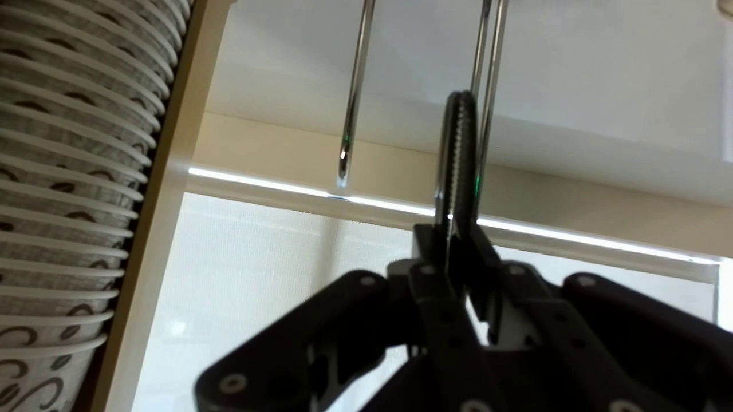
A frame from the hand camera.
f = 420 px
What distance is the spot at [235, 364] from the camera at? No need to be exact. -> Approximately 88 mm
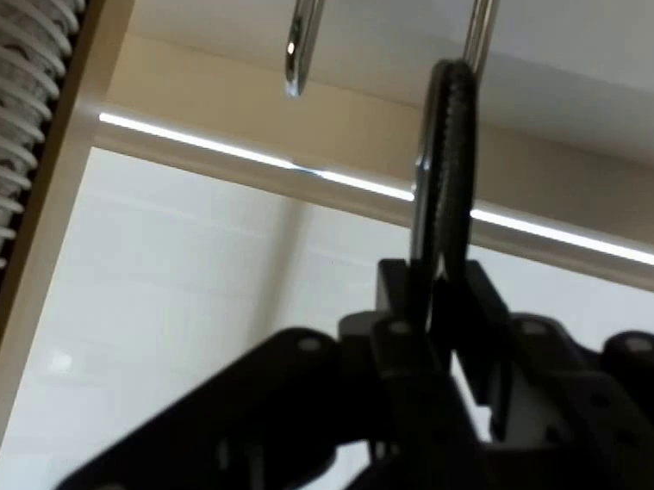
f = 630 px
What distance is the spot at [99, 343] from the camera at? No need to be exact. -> Approximately 910 mm
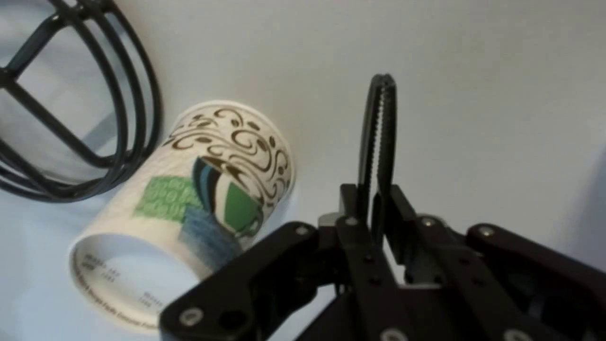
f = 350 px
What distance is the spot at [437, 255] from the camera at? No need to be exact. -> Approximately 102 mm
